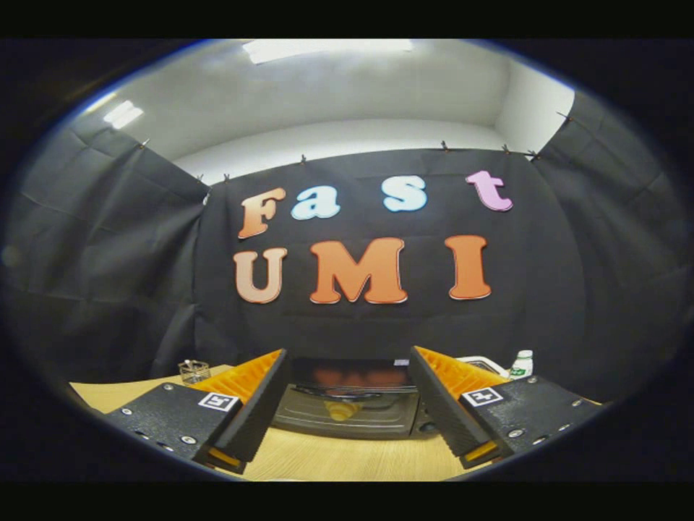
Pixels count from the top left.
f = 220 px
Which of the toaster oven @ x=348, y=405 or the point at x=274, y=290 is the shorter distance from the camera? toaster oven @ x=348, y=405
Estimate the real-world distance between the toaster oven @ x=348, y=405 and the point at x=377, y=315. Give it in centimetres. 49.4
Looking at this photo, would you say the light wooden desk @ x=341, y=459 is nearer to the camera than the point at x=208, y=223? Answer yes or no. yes
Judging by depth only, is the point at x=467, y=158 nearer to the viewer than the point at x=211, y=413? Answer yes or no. no
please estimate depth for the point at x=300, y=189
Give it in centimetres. 98.2
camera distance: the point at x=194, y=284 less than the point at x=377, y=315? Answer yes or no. no
